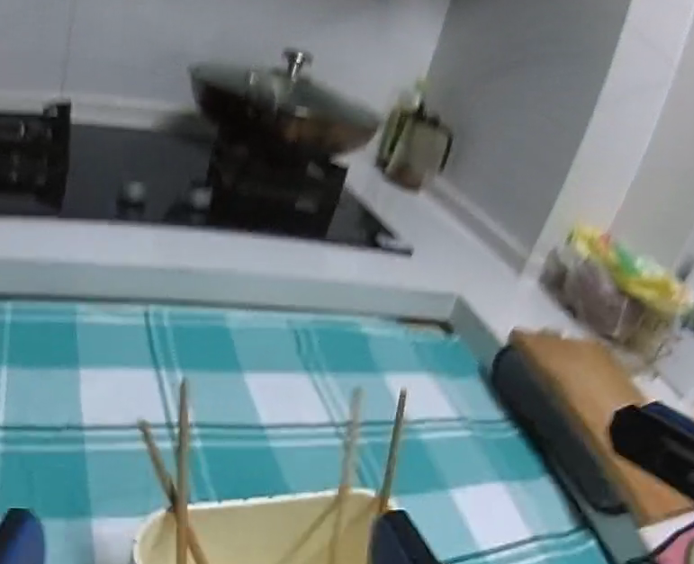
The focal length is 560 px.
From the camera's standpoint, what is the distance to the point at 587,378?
2.266ft

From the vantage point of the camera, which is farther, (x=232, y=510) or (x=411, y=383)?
(x=411, y=383)

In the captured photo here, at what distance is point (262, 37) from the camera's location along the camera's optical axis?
105.3cm

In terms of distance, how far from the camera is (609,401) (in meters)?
0.66

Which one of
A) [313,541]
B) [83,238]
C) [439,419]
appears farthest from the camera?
[439,419]

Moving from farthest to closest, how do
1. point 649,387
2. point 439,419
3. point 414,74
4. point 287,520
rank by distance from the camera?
point 414,74 > point 649,387 > point 439,419 > point 287,520

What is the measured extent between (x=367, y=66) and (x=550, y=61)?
1.372ft

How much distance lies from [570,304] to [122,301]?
728mm

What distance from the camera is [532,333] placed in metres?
0.73

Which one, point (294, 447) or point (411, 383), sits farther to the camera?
point (411, 383)

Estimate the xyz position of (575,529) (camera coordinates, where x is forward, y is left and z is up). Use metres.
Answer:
(0.547, -0.273, -0.257)

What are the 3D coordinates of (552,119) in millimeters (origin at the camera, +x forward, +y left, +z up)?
(938, -383, 300)

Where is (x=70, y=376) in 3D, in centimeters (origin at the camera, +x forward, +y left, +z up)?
(46.1, 25.3, -8.4)

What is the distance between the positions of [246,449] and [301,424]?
0.07 metres

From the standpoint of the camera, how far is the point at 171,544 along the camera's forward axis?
0.26m

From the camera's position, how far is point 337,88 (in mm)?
1183

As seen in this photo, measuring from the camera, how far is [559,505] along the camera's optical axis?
572mm

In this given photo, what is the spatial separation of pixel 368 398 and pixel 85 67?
2.670 ft

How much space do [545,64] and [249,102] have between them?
573 mm

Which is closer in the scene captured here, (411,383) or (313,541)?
(313,541)

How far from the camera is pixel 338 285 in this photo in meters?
0.70

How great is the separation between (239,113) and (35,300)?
0.40 meters

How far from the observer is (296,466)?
47.6 cm
